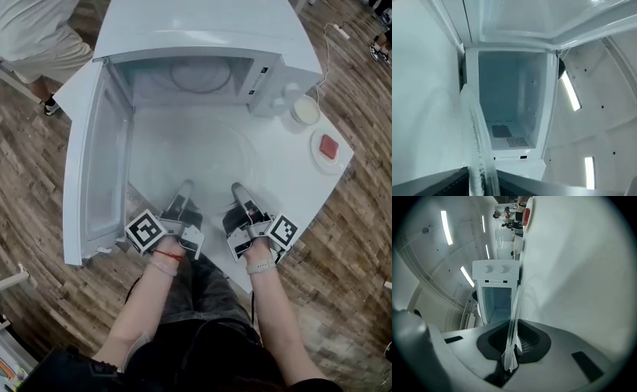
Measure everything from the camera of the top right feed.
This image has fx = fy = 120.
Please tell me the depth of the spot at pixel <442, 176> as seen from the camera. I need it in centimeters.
6.8 cm.
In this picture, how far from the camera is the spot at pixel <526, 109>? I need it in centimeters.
50.9 cm.
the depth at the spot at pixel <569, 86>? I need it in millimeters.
2843 mm.
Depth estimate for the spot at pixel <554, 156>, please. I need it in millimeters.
4154 mm.
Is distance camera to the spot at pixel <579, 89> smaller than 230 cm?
No.
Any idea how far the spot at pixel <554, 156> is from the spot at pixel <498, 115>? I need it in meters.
4.416 m.
